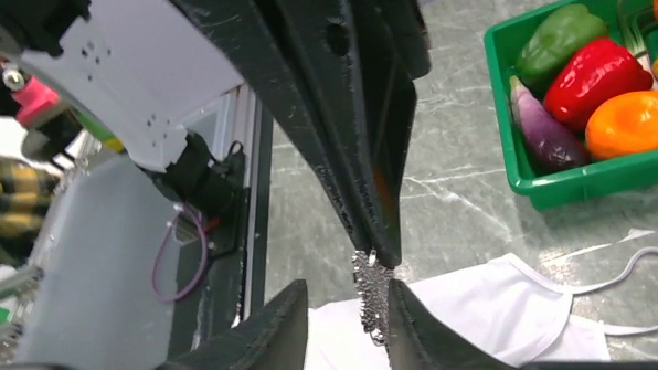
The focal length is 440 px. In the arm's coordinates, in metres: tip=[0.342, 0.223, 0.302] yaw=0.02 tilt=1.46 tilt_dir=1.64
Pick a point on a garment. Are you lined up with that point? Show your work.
Garment: at (499, 304)
Spot straight below the gripper: (356, 298)
Gap right in the picture ≈ 0.017 m
Gap up in the picture ≈ 0.105 m
Picture right, in the arm's axes = (cos(yaw), sin(yaw)) = (cos(0.02), sin(0.02)) = (1.000, 0.020)
Picture up, in the arm's axes = (-sin(yaw), cos(yaw)) = (-0.020, 1.000)
Move = gap right × picture right + gap up × picture up = 0.017 × (1.000, 0.020) + 0.105 × (-0.020, 1.000) = (0.015, 0.105) m
New position = tip + move = (0.342, 0.223) + (0.015, 0.105) = (0.357, 0.328) m
Length of the move = √(0.015² + 0.105²) = 0.106 m
Lined up (within 0.02 m)? 0.106 ≥ 0.02, so no
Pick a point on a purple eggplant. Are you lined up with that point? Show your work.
Purple eggplant: at (555, 148)
Spot straight below the gripper: (356, 298)
Gap right in the picture ≈ 0.101 m
Gap up in the picture ≈ 0.234 m
Picture right, in the arm's axes = (cos(yaw), sin(yaw)) = (cos(0.02), sin(0.02)) = (1.000, 0.020)
Picture up, in the arm's axes = (-sin(yaw), cos(yaw)) = (-0.020, 1.000)
Move = gap right × picture right + gap up × picture up = 0.101 × (1.000, 0.020) + 0.234 × (-0.020, 1.000) = (0.096, 0.236) m
New position = tip + move = (0.342, 0.223) + (0.096, 0.236) = (0.438, 0.459) m
Length of the move = √(0.096² + 0.236²) = 0.255 m
Lined up (within 0.02 m)? 0.255 ≥ 0.02, so no
